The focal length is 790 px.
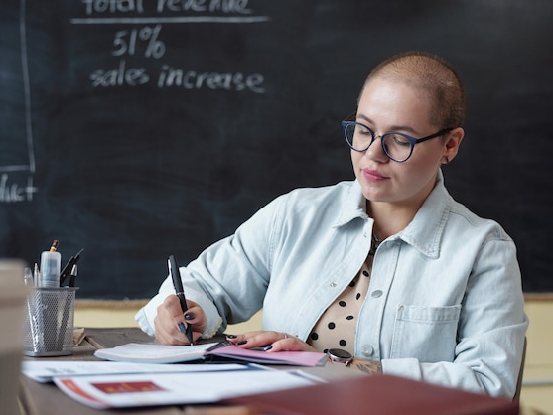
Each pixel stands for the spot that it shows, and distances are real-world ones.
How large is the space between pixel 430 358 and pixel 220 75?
1.55 m

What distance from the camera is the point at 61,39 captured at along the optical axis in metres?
2.67

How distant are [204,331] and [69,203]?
126 centimetres

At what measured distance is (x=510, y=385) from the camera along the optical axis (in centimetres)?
147

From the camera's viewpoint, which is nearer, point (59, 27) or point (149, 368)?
point (149, 368)

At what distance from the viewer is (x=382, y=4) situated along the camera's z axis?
10.0 ft

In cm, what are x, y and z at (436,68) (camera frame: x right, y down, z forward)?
(34, -30, 171)

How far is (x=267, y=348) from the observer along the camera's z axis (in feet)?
4.37

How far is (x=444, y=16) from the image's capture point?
10.3 ft

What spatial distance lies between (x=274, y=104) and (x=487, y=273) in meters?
1.46

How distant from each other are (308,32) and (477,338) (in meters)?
1.73

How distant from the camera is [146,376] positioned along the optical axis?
0.99 m

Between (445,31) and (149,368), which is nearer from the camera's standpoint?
(149,368)

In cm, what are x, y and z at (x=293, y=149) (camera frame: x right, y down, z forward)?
(6, -21, 293)

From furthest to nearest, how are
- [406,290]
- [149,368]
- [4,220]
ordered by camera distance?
[4,220] → [406,290] → [149,368]

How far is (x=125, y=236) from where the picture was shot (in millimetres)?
2728

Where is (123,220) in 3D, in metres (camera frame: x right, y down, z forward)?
(-0.52, 0.05, 2.72)

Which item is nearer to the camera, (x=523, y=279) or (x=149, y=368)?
(x=149, y=368)

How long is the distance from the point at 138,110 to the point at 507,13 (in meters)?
1.57

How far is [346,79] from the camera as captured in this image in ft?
9.86

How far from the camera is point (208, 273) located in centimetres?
180

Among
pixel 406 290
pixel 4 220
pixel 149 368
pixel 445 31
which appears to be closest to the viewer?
pixel 149 368

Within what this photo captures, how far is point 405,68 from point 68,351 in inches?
35.5
